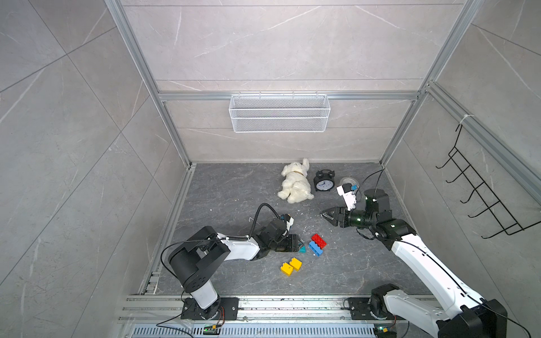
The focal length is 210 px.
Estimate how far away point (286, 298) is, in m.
0.78
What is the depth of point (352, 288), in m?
0.80
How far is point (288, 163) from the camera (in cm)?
111.8
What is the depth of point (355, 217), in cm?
66.6
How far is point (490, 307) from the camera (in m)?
0.39
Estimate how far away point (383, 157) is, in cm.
123.5
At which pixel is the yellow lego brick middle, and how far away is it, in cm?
(296, 264), 83.1 cm
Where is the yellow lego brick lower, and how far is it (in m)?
(287, 269), 0.818 m
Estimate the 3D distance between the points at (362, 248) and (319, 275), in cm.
23.2
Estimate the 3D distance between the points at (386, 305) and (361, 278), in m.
0.19
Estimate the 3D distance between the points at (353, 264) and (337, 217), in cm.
31.4
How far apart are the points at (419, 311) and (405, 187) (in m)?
0.73
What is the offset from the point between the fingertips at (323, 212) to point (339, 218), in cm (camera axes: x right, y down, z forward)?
3.7, 0.5, -7.9
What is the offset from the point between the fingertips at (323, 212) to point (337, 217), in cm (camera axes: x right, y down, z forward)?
2.8, 0.3, -8.8
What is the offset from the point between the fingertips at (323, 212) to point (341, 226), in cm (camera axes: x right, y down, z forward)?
3.8, 2.7, -9.9
